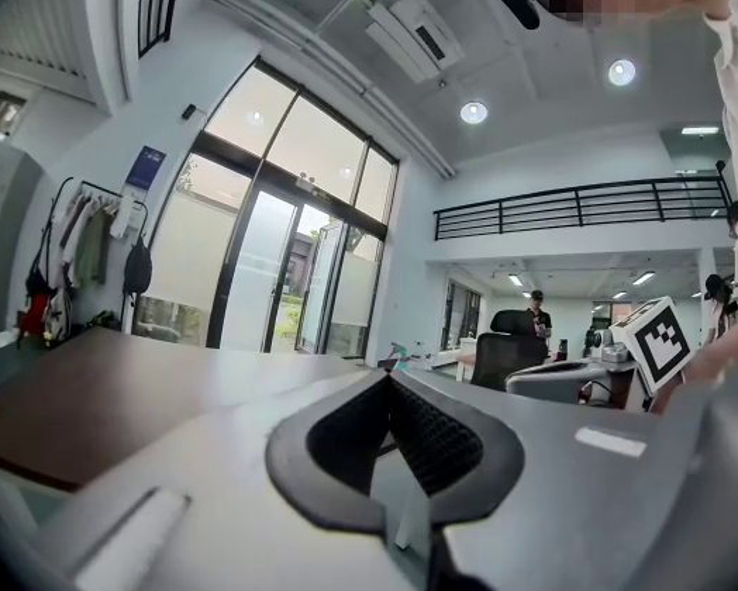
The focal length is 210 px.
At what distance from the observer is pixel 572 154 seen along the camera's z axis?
2.51 meters

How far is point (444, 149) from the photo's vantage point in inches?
168.32

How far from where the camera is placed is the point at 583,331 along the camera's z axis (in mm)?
4554

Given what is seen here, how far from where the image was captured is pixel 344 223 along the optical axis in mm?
3386

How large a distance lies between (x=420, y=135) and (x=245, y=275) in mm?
4062

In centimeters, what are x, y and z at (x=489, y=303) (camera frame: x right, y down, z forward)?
(418.2, 34.8, 680.9)

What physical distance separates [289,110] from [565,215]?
4933 mm

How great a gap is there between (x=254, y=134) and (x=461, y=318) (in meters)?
7.00

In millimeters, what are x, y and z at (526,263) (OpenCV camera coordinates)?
(3448, -629, 3955)

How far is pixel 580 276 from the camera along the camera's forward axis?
3792 millimetres

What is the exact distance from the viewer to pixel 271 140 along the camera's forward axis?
2.41 meters

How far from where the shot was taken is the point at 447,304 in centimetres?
601.3

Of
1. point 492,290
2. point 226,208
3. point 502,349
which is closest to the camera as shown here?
point 502,349

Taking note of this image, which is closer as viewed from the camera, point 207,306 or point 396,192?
point 207,306

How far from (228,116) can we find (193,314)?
2559mm

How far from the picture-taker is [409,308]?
4287 mm

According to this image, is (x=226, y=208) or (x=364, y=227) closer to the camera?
(x=226, y=208)

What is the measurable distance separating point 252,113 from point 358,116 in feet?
6.19

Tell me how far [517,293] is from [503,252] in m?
3.69

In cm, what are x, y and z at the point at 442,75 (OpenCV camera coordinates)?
(134.7, -422.6, 269.1)

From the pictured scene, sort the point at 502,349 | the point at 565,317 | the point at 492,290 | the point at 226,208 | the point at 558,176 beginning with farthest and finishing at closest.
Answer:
the point at 492,290 > the point at 565,317 > the point at 558,176 > the point at 226,208 > the point at 502,349

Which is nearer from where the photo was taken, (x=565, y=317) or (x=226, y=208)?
(x=226, y=208)

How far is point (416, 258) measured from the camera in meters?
4.34
